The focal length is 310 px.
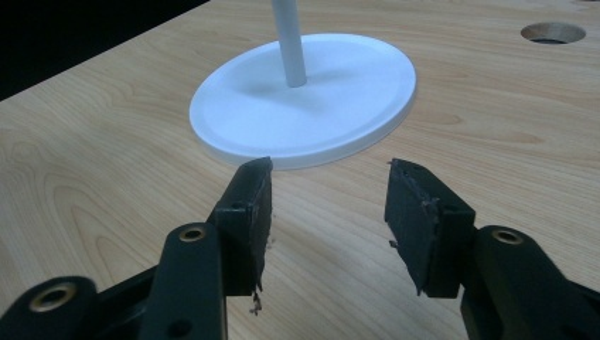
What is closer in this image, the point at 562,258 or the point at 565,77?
the point at 562,258

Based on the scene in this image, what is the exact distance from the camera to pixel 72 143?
0.302 meters

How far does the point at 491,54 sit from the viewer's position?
0.282 meters

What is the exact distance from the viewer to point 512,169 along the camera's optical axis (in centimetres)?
18.8

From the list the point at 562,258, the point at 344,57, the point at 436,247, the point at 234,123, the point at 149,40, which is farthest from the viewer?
the point at 149,40

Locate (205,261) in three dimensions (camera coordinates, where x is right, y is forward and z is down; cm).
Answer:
(-1.9, 6.3, 1.9)

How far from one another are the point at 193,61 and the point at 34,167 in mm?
208

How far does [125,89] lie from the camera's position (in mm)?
370

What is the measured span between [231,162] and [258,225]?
16.0 cm

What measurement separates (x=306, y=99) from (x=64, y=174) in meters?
0.222

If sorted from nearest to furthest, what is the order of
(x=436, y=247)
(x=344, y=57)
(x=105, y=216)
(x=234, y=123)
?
(x=436, y=247)
(x=105, y=216)
(x=234, y=123)
(x=344, y=57)

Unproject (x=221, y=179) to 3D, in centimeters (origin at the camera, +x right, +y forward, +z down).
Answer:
(-5.7, 22.8, 0.6)

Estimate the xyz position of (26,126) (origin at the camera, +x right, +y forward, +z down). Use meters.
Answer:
(-0.310, 0.347, -0.050)

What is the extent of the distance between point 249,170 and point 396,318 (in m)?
0.101

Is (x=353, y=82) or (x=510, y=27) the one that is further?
(x=510, y=27)

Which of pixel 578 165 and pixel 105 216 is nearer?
pixel 578 165

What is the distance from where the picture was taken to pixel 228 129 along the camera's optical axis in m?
0.254

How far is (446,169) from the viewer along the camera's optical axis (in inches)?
7.75

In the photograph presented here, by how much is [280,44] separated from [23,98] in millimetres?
381

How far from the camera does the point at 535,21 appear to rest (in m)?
0.310

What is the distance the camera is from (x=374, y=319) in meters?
0.142

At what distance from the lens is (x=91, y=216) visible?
22.4 centimetres

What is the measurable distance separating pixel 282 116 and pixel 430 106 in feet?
0.391
